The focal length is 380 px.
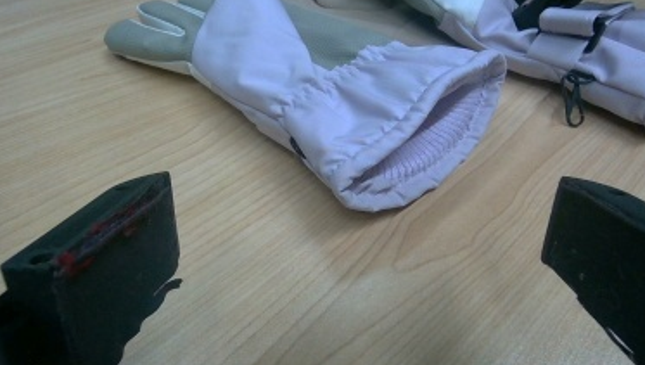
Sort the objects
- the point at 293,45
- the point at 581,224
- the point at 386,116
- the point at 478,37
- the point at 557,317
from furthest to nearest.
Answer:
the point at 478,37 > the point at 293,45 > the point at 386,116 > the point at 557,317 > the point at 581,224

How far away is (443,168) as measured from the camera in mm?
170

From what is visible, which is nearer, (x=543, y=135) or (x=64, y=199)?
(x=64, y=199)

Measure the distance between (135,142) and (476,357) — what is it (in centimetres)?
17.9

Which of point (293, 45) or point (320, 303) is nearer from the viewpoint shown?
point (320, 303)

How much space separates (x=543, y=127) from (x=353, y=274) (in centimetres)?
13.5

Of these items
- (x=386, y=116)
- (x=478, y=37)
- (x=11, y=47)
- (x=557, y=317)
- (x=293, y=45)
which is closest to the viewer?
(x=557, y=317)

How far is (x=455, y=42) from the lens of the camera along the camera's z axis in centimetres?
24.6

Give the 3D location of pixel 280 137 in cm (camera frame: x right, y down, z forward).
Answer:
(-1.9, -2.1, 17.3)

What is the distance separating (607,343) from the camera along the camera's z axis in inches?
4.69

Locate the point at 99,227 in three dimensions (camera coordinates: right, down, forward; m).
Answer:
(-0.038, 0.008, 0.064)

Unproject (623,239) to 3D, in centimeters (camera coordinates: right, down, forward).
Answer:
(5.2, 1.0, 6.4)

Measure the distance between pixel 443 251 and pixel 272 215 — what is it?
70 millimetres

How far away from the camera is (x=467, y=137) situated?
0.179m

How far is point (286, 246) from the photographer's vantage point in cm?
14.7

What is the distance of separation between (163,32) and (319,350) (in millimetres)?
203

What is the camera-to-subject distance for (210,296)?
133 millimetres

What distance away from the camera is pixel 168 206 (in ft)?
0.272

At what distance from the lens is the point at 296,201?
163mm

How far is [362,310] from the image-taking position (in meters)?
0.129

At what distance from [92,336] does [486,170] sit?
0.535 ft

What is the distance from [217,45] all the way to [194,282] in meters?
0.122
